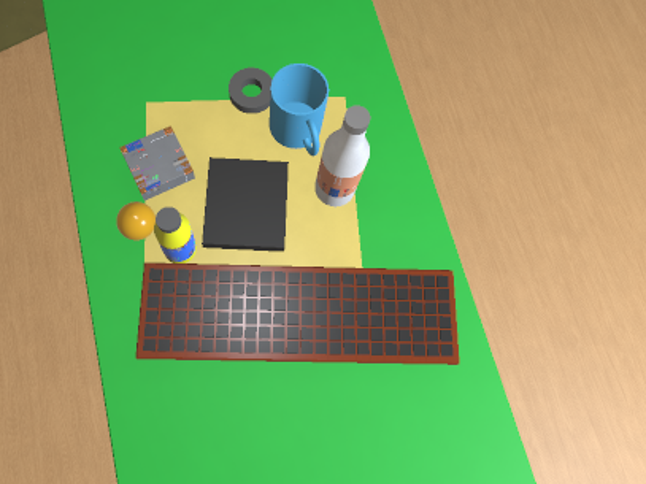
Query: What margin of depth does the mug at (x=299, y=96) have over the bottle at (x=343, y=159)?
[A] 16.7 cm [B] 59.2 cm [C] 111.5 cm [D] 31.4 cm
Result: [A] 16.7 cm
Query: Could you tell me how far apart the keyboard at (x=297, y=314) and the mug at (x=299, y=96) really are?
[A] 33.1 cm [B] 52.3 cm
Result: [A] 33.1 cm
Query: The bottle at (x=343, y=159) to the spot at (x=334, y=294), how far?
[A] 13.2 cm [B] 30.1 cm [C] 45.4 cm [D] 19.9 cm
Result: [D] 19.9 cm
Query: Give me the depth of the box at (x=157, y=162).
[A] 93.1 cm [B] 43.0 cm
Result: [A] 93.1 cm
Query: Depth reading at the keyboard at (x=297, y=314)?
[A] 63.6 cm [B] 90.7 cm
Result: [B] 90.7 cm
Query: Guess how far the spot at (x=257, y=283) is from the lens.
[A] 91.7 cm [B] 344.8 cm [C] 177.8 cm [D] 47.3 cm
Result: [A] 91.7 cm
Query: Estimate how far from the lens the spot at (x=397, y=368) is.
[A] 60.1 cm [B] 39.2 cm [C] 92.0 cm [D] 140.8 cm
Result: [C] 92.0 cm
Query: Measure how far the spot at (x=307, y=272) and the spot at (x=397, y=368) are from each other.
[A] 33.2 cm [B] 18.0 cm
Result: [B] 18.0 cm
